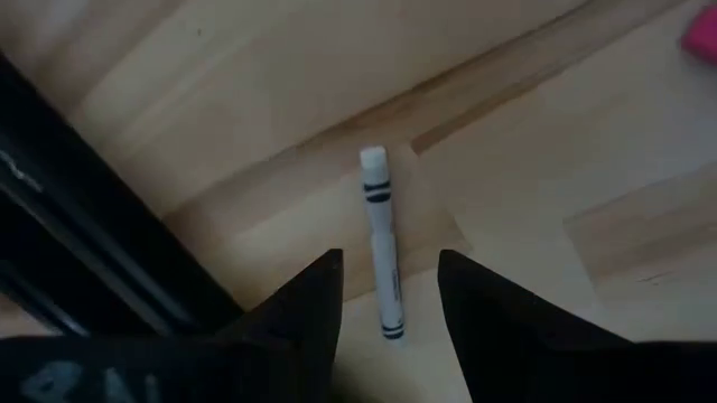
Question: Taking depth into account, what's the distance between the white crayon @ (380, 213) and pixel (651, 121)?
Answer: 8.2 centimeters

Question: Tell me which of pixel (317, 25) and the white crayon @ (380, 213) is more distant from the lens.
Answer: The white crayon @ (380, 213)

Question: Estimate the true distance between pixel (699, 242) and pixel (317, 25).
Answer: 13.4 centimeters

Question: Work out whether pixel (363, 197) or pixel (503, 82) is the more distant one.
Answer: Pixel (363, 197)

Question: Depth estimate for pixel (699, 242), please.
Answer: 11.2 centimeters

